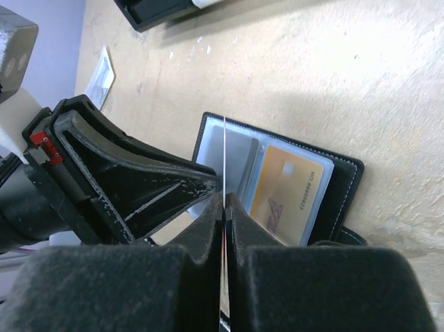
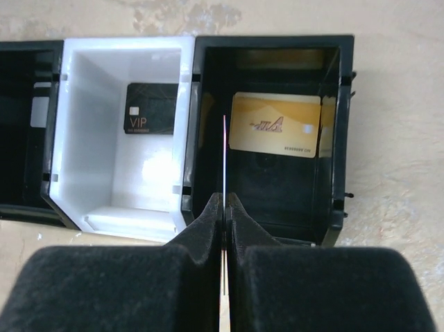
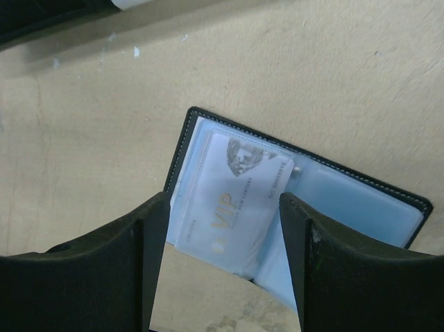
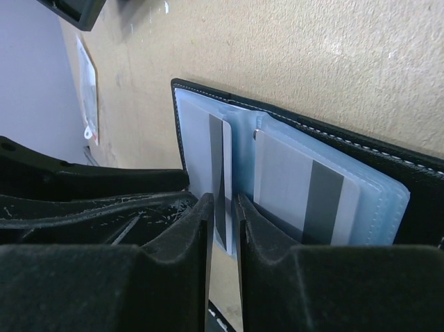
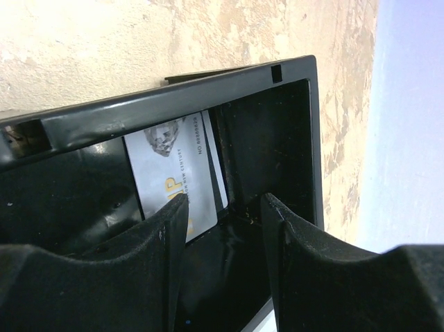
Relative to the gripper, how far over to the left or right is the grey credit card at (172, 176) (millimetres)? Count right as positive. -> -33
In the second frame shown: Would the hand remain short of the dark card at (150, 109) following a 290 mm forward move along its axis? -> nope
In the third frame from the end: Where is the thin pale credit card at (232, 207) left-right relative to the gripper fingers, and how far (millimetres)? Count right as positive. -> 5
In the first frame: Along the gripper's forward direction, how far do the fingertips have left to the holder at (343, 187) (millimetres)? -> 12
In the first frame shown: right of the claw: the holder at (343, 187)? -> yep
